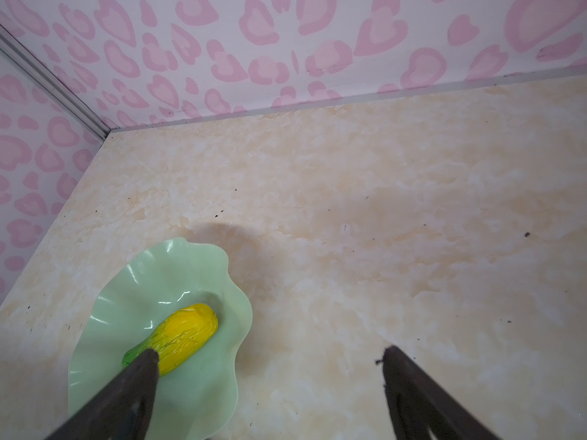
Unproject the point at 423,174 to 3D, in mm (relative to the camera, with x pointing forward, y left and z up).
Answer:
(327, -160, 53)

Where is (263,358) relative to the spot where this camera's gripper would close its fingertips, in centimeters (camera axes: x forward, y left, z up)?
(18.1, 2.4, -9.5)

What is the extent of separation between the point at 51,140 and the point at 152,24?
0.421 metres

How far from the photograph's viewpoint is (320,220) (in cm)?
33.5

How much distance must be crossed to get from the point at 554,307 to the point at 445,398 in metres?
0.253

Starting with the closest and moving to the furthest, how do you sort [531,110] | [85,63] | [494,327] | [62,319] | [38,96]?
[494,327] → [531,110] → [62,319] → [85,63] → [38,96]

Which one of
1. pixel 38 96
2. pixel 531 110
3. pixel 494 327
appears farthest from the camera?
pixel 38 96

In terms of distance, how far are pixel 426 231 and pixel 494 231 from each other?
0.061m

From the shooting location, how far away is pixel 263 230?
0.351m

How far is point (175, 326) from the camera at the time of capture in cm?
26.5

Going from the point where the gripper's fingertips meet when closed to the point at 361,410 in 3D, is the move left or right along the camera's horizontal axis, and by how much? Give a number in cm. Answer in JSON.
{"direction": "right", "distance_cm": 7.2}

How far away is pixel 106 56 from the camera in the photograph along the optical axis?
18.42 inches

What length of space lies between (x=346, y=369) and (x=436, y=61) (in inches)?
16.07

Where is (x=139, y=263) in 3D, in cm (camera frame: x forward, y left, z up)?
(31.0, 20.6, -5.4)

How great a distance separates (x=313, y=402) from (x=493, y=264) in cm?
21.8

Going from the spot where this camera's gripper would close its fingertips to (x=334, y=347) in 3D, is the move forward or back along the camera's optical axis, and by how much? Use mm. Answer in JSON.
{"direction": "forward", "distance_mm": 170}

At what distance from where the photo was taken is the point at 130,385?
0.239 feet

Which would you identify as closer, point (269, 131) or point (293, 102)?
point (269, 131)

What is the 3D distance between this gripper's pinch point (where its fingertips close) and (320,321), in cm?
19.7

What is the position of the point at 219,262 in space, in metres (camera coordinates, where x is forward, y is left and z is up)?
(0.279, 0.087, -0.047)

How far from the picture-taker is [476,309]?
0.825ft

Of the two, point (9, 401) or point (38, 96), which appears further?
point (38, 96)

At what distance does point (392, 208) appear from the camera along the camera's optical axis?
31.7 centimetres

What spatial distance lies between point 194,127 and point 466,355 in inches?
21.71

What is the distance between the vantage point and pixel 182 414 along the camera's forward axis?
26.2 centimetres

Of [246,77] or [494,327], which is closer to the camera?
[494,327]

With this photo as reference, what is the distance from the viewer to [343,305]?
281 millimetres
